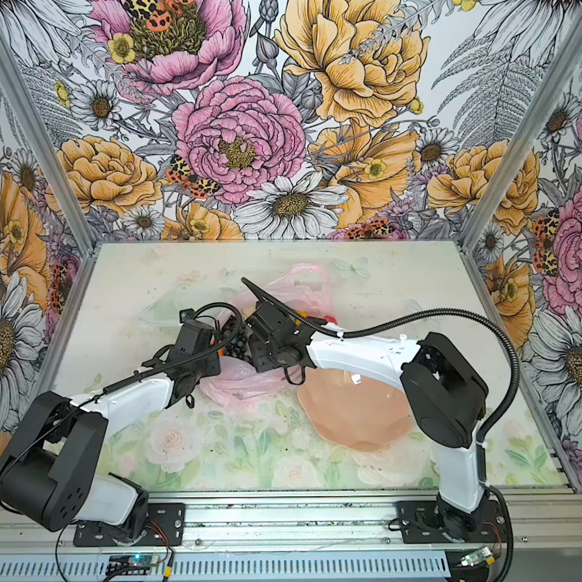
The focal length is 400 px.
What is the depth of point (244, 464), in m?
0.827
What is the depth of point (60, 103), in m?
0.938
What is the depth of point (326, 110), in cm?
96.4
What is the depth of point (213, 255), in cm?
121.1
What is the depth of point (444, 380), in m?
0.553
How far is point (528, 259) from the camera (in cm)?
100.3
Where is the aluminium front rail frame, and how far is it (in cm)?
(231, 529), 76.3 cm
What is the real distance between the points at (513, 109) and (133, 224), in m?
1.066
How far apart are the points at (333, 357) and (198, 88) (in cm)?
68.6
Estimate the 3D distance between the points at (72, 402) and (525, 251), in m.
1.069
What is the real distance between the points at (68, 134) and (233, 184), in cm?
43.5
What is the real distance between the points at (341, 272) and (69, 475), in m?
0.895
